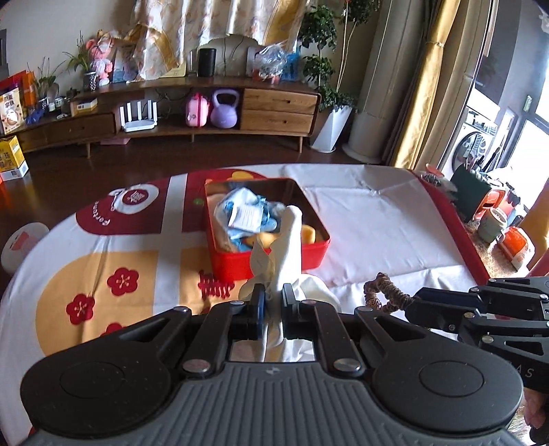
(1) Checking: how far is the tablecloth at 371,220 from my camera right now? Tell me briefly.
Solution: Depth: 544 mm.
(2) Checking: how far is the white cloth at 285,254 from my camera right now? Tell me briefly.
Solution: About 141 mm from the camera.
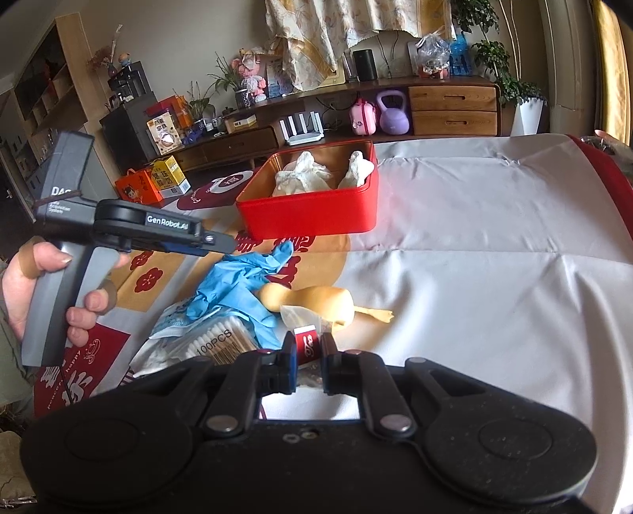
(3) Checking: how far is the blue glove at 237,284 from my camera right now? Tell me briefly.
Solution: Depth: 277 mm.
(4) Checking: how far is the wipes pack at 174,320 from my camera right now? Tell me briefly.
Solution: About 259 mm from the camera.
